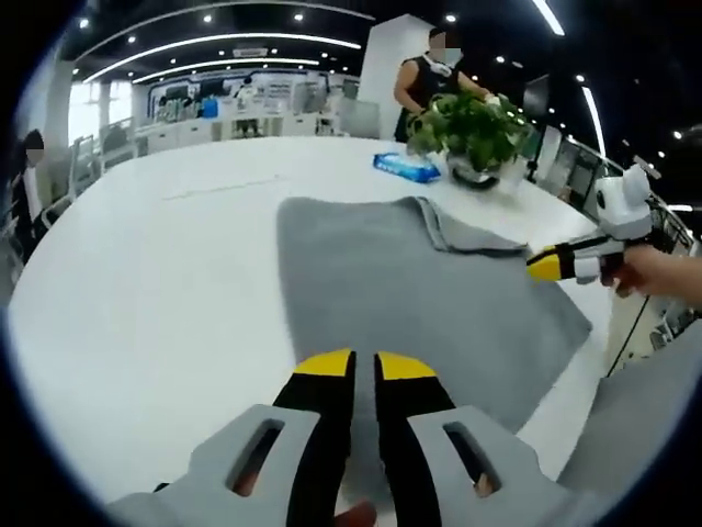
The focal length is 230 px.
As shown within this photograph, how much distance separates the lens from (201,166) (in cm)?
46.4

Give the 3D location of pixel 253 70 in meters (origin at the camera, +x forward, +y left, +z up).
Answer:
(3.555, 2.405, 4.222)

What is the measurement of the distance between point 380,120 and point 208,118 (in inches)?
80.28

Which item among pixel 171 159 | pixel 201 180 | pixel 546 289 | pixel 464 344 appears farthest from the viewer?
pixel 171 159

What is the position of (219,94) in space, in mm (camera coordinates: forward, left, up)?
(3415, 3047, 3531)

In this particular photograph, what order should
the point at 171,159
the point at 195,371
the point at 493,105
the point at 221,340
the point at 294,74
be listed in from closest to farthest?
the point at 195,371
the point at 221,340
the point at 493,105
the point at 171,159
the point at 294,74

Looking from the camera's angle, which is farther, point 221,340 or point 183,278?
point 183,278

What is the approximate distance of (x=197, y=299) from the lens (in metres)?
0.171

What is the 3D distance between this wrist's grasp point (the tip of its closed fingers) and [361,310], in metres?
0.068

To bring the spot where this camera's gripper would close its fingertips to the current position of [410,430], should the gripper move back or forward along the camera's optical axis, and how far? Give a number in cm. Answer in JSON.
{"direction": "back", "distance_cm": 7.1}

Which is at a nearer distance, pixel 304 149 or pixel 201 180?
pixel 201 180

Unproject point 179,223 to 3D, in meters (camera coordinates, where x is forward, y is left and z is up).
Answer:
(0.258, 0.261, 0.050)

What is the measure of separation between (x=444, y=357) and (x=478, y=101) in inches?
25.47

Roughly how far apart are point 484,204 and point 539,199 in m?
0.643

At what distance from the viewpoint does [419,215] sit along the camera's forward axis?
1.197 feet

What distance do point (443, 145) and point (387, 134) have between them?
1.998 m

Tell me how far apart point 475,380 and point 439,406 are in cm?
11.6

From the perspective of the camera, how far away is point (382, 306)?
7.79 inches

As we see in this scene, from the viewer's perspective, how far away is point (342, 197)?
1.306 feet

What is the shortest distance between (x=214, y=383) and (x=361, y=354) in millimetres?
109

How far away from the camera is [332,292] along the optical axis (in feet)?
0.663

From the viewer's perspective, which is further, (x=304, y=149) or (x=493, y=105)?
(x=304, y=149)

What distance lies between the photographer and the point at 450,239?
30.6cm

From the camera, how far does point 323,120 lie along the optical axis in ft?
7.676

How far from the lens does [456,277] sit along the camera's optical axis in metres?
0.250

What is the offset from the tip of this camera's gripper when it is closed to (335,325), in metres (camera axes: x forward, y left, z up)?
(0.050, 0.017, -0.002)

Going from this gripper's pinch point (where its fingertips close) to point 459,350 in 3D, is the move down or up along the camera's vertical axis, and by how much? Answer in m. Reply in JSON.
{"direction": "down", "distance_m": 0.027}
